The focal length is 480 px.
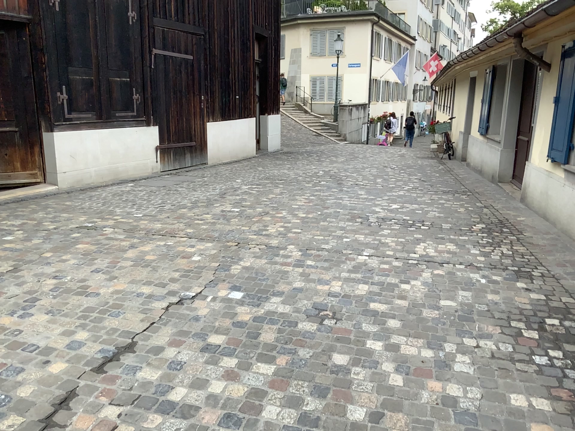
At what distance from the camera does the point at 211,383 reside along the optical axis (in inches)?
91.1

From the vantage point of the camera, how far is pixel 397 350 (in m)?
2.60

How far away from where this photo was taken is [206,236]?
471 cm

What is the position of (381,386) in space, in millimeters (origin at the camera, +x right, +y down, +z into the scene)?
(474, 815, 2285)

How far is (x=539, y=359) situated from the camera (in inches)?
99.0

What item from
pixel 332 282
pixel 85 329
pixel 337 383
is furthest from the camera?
pixel 332 282

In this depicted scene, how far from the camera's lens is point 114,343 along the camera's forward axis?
8.79ft

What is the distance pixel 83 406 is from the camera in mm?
2137

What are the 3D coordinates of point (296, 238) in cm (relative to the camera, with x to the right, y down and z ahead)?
(13, 21, 462)

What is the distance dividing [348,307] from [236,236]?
185cm

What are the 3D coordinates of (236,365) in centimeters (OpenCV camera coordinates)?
(-24, 77, 246)

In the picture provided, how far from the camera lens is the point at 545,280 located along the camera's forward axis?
3.58 meters

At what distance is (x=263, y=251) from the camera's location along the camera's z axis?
422 cm

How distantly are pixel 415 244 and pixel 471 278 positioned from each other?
2.94 ft

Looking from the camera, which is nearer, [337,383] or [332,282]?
[337,383]

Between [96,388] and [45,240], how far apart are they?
2.75 metres

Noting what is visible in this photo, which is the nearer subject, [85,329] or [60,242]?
[85,329]

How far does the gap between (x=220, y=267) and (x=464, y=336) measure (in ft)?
6.31

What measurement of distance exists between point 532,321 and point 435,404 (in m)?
1.15

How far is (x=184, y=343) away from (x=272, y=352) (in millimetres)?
502

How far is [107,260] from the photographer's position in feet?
13.1

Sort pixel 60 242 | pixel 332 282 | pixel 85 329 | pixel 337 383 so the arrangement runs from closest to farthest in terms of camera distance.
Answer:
pixel 337 383, pixel 85 329, pixel 332 282, pixel 60 242
